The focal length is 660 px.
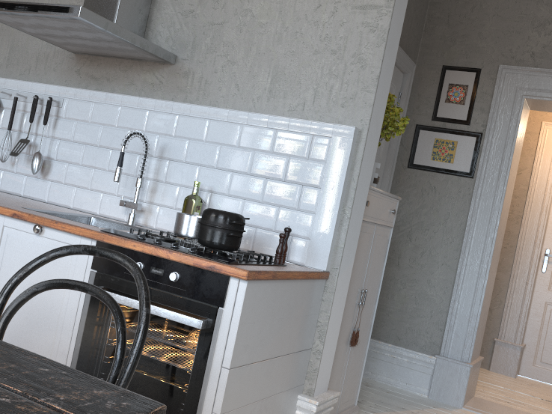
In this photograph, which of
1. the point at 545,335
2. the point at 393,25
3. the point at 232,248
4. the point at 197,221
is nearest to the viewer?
the point at 232,248

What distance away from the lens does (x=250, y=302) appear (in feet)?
7.81

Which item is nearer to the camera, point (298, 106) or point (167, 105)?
point (298, 106)

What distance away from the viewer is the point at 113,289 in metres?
2.58

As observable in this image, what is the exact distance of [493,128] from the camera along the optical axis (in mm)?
4641

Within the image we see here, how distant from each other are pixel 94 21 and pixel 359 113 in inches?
49.0

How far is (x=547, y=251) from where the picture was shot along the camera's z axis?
625cm

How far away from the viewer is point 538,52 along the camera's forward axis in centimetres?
457

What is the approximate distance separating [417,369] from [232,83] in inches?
101

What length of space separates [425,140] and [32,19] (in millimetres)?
2876

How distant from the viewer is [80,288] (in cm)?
148

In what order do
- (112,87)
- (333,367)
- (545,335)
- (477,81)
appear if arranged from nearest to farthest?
(333,367) → (112,87) → (477,81) → (545,335)

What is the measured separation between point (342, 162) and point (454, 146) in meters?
2.06

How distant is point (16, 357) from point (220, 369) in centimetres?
122

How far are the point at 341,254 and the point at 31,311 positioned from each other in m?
1.34

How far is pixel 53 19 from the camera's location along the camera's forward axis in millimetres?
2984

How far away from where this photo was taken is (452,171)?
4751 millimetres

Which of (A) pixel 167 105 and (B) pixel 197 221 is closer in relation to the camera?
(B) pixel 197 221

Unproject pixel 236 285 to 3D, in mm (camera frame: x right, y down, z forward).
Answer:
(-139, 278, 2351)

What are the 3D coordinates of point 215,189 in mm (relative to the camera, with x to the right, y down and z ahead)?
(-299, -88, 3256)

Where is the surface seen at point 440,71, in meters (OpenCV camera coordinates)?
(1.21, -1.00, 4.87)

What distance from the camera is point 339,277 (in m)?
3.00
